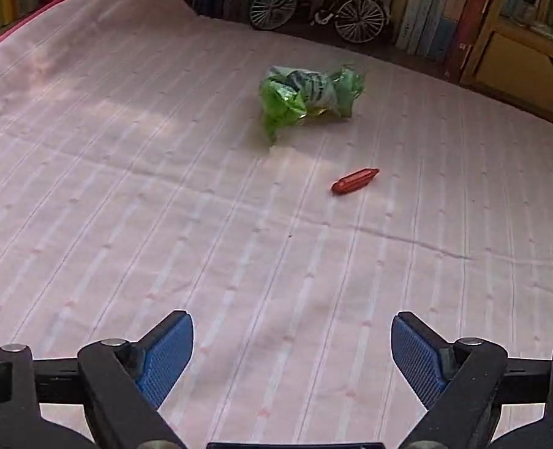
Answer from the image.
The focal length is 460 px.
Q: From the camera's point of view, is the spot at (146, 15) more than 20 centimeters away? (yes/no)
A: Yes.
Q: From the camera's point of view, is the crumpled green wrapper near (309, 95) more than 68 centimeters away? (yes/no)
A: No.
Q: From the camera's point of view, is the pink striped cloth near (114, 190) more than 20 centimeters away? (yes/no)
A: Yes.
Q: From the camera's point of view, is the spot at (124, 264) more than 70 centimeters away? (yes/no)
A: No.
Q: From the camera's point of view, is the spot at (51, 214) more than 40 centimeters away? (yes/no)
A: No.
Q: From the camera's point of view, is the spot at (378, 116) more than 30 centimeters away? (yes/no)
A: Yes.
